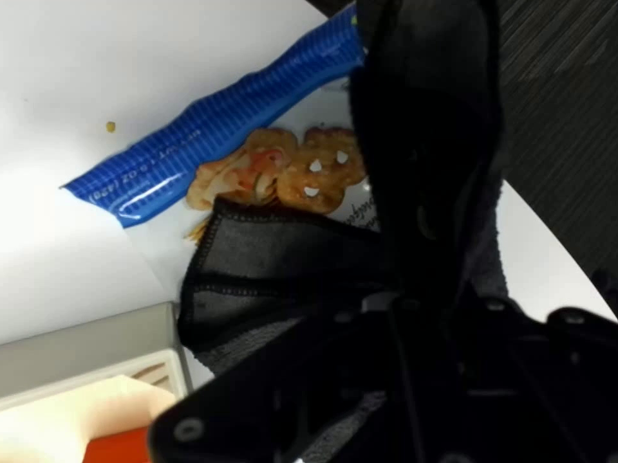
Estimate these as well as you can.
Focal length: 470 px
Guess how far the small yellow crumb located at [111, 127] is from the lens.
(A) 9.7cm
(B) 21.3cm

(B)

which one closer to camera, the spot at pixel [544, 98] or the spot at pixel [295, 153]?
(A) the spot at pixel [544, 98]
(B) the spot at pixel [295, 153]

(B)

Say how far the spot at pixel [219, 28] is from the spot at pixel [27, 30].
(A) 7.7cm
(B) 3.6cm

(A)

The spot at pixel [27, 30] — depth?
(A) 13.3cm
(B) 19.9cm

(B)

does the spot at pixel [151, 103] exceed 10cm in distance from the camera
(A) No
(B) Yes

(B)

how far away is the spot at pixel [151, 103] from the small yellow crumb located at [111, 127]
(A) 2.0cm
(B) 3.7cm

(A)

Report the depth value at the spot at pixel [335, 199].
(A) 32.1cm
(B) 22.3cm

(B)

What distance separates the spot at pixel [11, 337] from the camera?
(A) 42.2cm
(B) 10.6cm
(C) 21.1cm

(C)

